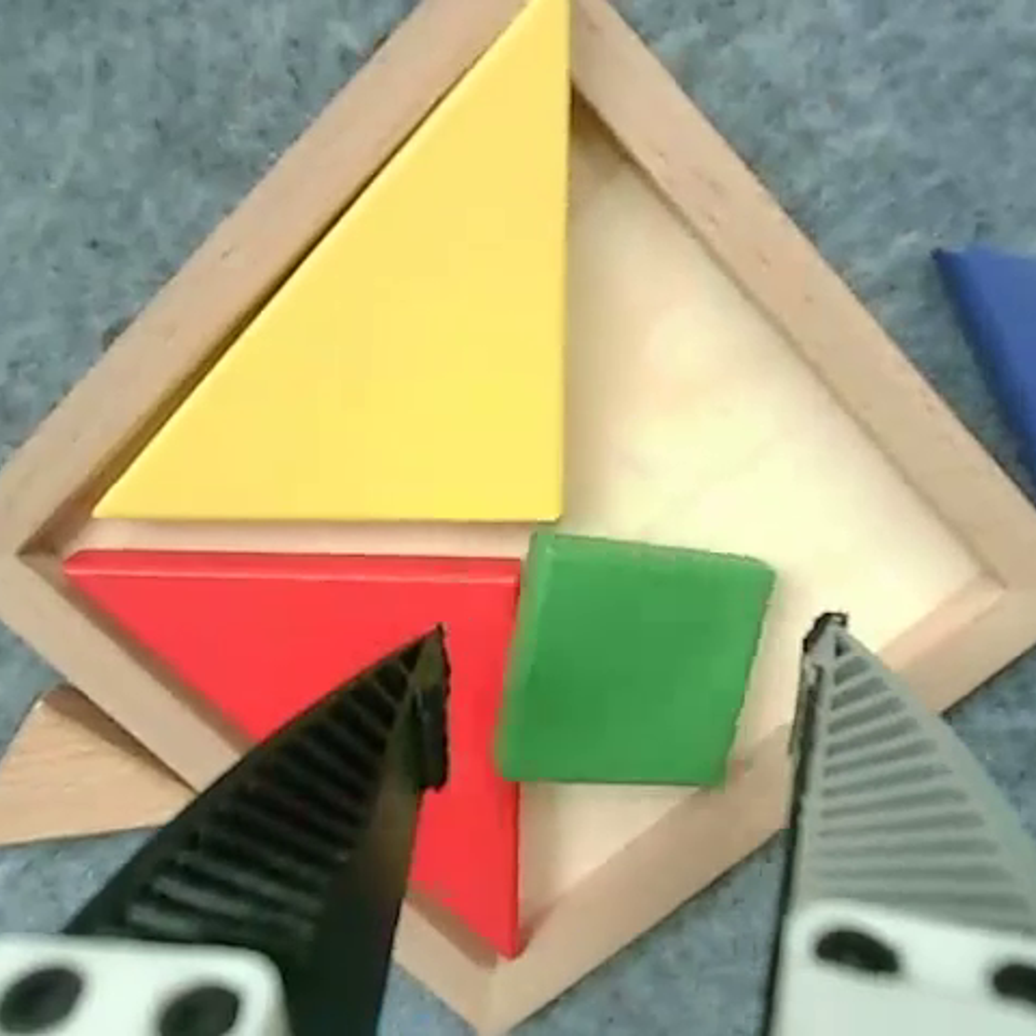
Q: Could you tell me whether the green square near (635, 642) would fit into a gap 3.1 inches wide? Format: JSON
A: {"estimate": true}
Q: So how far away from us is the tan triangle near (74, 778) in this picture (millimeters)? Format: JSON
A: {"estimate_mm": 155}
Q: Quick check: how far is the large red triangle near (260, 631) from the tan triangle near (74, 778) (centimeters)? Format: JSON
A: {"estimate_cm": 4.1}
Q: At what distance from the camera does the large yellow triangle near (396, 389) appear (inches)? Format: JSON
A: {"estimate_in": 5.3}
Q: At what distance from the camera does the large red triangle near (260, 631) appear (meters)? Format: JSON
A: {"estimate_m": 0.146}
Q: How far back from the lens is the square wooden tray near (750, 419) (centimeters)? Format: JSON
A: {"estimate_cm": 14.1}
